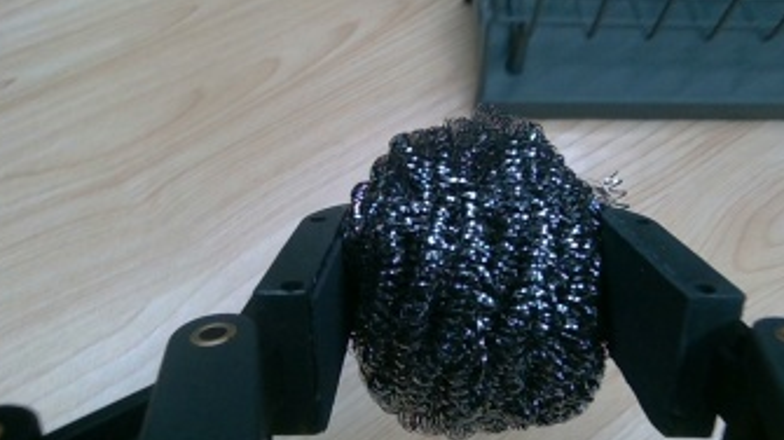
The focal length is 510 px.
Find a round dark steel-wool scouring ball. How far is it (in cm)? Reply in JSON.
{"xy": [473, 218], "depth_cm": 8.6}
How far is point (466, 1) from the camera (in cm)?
29.8
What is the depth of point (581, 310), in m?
0.086
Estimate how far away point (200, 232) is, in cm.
21.9
